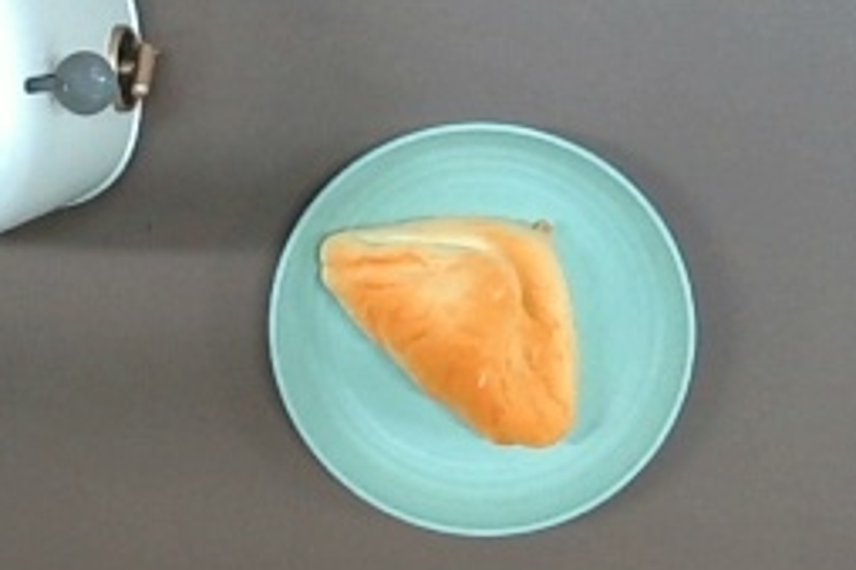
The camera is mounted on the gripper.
Q1. What 3D move in camera directions (left/right, up/down, forward/back) takes the green plate at pixel <331, 372> to the position of the toaster button at pixel <92, 79>? I need it in cm. Count right and down and forward as positive. Format: JSON
A1. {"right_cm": -8.3, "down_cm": -13.0, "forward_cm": -14.1}

Q2. Is the green plate at pixel <331, 372> too wide relative to a 10 cm gripper opening? Format: JSON
A2. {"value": true}

